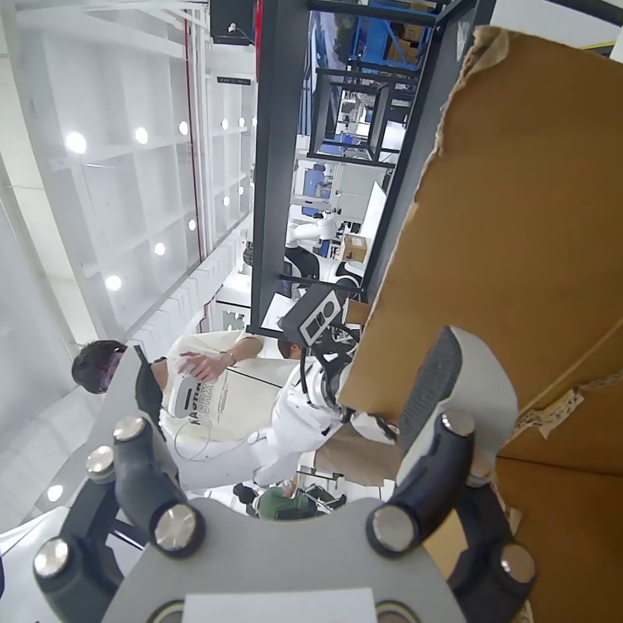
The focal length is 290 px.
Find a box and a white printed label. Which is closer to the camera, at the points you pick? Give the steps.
Box: at (557, 166), depth: about 10.9 cm
White printed label: at (316, 611), depth: about 4.5 cm
Compare the depths: 4.5 < 10.9
Closer: white printed label
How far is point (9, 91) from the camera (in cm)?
243.1
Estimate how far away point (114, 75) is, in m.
3.39
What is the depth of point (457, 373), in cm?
7.8
